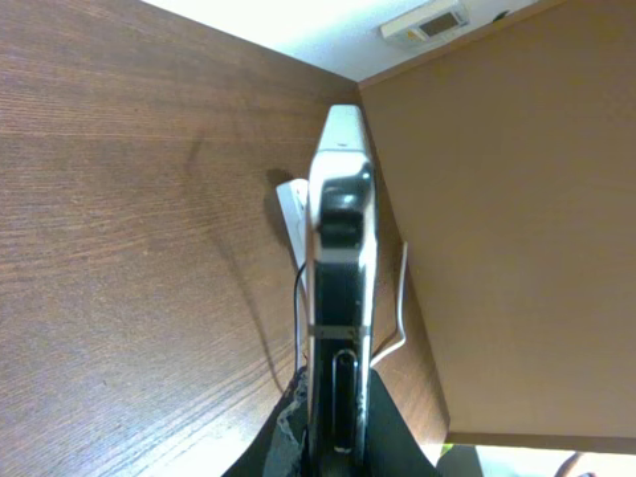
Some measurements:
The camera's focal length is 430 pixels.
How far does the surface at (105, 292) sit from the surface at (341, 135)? approx. 32.3 cm
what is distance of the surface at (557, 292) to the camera approx. 78.7 cm
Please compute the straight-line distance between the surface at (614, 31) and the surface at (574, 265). approx. 40.5 cm
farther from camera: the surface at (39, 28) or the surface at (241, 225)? the surface at (241, 225)
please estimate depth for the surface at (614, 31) approx. 67.8 cm
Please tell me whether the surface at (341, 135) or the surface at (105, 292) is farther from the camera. the surface at (105, 292)
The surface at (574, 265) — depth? approx. 76.5 cm
